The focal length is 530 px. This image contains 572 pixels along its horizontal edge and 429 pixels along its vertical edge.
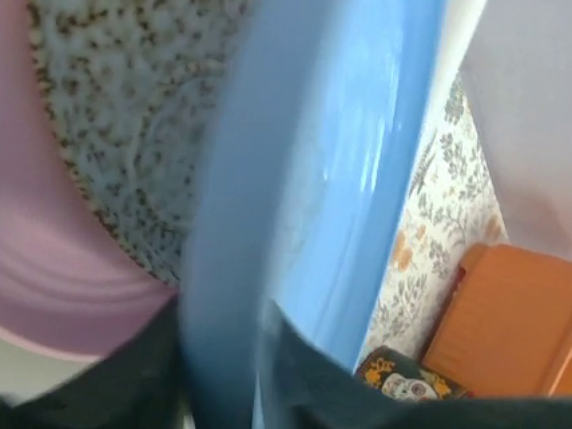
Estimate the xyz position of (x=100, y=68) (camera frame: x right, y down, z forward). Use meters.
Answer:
(-0.057, -0.045, 0.159)

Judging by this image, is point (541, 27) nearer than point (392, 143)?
No

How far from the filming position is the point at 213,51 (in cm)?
19.1

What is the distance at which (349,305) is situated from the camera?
24.3 cm

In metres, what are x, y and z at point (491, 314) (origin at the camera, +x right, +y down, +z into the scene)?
(0.265, 0.131, 0.705)

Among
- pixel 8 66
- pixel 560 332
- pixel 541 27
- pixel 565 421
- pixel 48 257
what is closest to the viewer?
pixel 565 421

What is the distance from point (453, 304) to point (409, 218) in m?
0.213

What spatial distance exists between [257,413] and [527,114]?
0.573 meters

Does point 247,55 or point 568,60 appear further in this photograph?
point 568,60

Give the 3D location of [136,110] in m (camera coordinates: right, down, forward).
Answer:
(-0.050, -0.035, 0.174)

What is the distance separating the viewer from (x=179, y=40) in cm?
17.8

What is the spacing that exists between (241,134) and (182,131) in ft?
0.362

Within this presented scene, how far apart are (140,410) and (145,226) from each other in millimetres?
130

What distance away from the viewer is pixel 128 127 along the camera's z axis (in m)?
0.174

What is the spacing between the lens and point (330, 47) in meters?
0.087

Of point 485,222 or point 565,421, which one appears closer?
point 565,421

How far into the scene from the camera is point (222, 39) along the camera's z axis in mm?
192

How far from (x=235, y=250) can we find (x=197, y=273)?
0.033 ft

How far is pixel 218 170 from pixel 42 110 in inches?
3.56

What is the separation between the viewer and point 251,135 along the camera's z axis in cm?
8.8

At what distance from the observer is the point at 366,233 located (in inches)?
9.70

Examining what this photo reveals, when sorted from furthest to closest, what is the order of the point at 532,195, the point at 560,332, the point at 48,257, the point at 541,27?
the point at 532,195 > the point at 560,332 > the point at 541,27 > the point at 48,257

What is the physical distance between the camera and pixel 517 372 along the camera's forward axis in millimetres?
658
